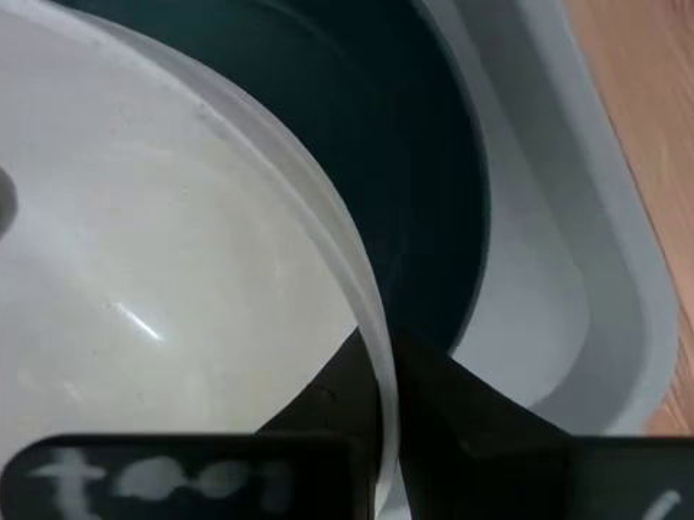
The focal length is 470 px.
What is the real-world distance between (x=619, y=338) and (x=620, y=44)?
0.311 feet

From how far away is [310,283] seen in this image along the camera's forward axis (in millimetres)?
116

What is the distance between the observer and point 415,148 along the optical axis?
0.499 ft

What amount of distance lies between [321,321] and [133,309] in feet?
0.195

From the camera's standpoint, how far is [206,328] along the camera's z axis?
13.4cm

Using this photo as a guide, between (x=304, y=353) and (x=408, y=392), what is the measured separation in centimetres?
4.9

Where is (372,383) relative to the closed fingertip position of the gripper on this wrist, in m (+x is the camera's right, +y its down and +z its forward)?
(-0.005, 0.000, -0.035)

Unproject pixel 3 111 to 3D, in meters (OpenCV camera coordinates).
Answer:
(-0.079, -0.034, 0.106)

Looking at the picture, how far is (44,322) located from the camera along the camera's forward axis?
0.444 ft

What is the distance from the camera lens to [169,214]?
0.399 ft

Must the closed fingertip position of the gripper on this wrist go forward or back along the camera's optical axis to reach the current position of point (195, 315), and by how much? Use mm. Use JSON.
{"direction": "forward", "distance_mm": 24}

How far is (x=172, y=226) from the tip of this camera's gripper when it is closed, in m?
0.064

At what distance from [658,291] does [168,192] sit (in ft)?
0.480

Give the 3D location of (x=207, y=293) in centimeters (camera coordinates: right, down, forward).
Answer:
(-3.9, 0.9, 13.0)

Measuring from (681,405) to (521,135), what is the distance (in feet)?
0.415

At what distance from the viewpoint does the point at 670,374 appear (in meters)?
0.154

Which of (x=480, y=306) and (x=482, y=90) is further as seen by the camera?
(x=480, y=306)

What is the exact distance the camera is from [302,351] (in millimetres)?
123

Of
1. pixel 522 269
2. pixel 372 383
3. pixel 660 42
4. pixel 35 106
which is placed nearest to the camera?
pixel 372 383

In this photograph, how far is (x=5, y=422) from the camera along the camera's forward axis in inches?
5.36

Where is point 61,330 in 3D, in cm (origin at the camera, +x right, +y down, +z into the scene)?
(-8.4, 2.1, 13.7)

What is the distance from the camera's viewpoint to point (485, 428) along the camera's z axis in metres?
0.060

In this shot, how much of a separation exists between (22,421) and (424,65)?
6.32 inches

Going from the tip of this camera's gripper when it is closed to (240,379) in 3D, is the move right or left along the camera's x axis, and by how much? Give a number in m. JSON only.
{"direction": "left", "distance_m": 0.040}

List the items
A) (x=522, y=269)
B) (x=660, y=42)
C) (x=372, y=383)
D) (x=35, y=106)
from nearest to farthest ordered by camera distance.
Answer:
(x=372, y=383) → (x=35, y=106) → (x=660, y=42) → (x=522, y=269)

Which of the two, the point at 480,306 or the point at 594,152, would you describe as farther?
the point at 480,306

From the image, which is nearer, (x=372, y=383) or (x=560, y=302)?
(x=372, y=383)
